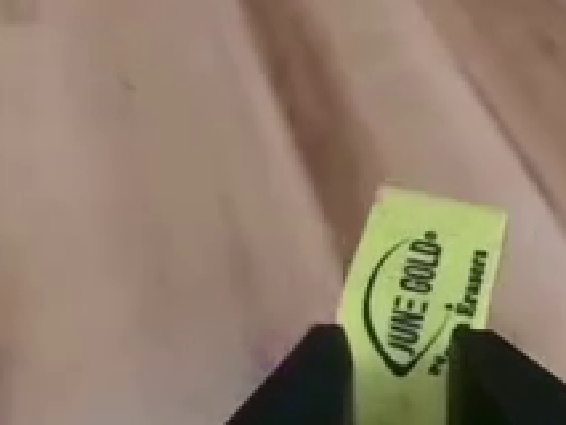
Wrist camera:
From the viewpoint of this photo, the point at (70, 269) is 15 centimetres away.
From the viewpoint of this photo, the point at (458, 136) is 18 centimetres away.
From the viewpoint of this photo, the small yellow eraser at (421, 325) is 11 centimetres away.
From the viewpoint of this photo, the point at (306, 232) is 16 centimetres away.
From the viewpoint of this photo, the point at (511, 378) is 9 centimetres away.
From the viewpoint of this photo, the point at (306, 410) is 8 centimetres away.
